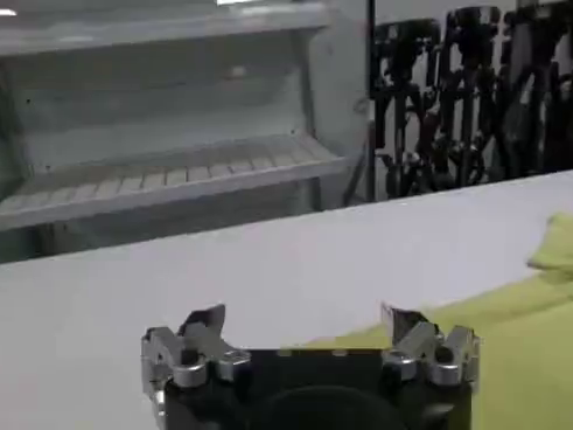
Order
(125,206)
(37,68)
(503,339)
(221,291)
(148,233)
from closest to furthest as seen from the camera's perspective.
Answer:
(503,339) < (221,291) < (125,206) < (37,68) < (148,233)

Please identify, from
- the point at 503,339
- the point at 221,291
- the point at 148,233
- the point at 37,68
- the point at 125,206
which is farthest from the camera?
the point at 148,233

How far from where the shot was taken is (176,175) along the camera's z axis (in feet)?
3.377

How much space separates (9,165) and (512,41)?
1726mm

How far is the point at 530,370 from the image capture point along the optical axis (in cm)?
26.6

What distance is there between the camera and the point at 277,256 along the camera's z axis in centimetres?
45.0

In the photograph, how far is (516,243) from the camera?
16.96 inches

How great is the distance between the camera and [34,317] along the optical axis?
0.377 meters

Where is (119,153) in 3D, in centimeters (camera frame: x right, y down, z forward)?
(-54.0, -19.8, 123.9)

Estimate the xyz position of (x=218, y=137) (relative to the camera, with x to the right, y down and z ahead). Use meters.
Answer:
(-0.229, -0.262, 1.302)

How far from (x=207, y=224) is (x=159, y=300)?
39.30 inches

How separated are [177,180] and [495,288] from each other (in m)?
0.815

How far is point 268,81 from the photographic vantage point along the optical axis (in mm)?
1277

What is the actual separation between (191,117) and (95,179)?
36.8cm

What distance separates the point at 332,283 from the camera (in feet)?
1.277

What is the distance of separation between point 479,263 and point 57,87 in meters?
1.222

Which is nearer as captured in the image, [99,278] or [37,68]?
[99,278]

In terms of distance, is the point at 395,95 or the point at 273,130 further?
the point at 273,130

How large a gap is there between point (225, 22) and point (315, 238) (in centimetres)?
59.0

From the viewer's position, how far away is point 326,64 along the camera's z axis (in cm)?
129.2

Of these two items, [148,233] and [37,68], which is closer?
[37,68]

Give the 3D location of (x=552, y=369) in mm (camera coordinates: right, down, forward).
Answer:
(184, 107, 265)

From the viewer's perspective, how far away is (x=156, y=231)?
1326mm
